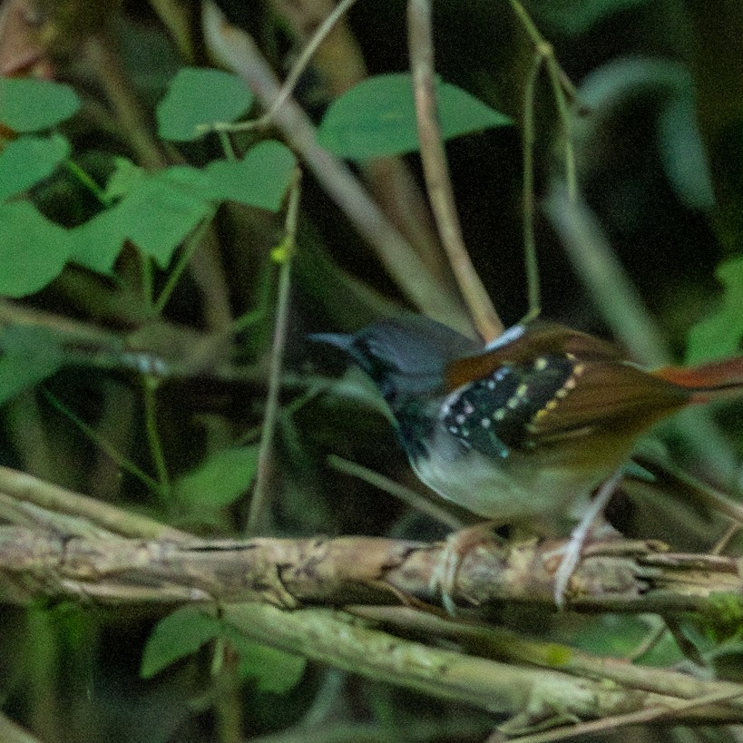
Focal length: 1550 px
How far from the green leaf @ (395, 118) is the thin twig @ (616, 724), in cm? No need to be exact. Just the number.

18

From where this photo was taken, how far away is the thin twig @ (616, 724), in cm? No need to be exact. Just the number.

36

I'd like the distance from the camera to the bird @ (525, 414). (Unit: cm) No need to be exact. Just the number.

39

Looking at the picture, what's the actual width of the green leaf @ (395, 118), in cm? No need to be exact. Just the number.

2

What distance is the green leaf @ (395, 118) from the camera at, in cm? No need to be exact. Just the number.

44

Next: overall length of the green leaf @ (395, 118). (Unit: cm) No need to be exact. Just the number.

5

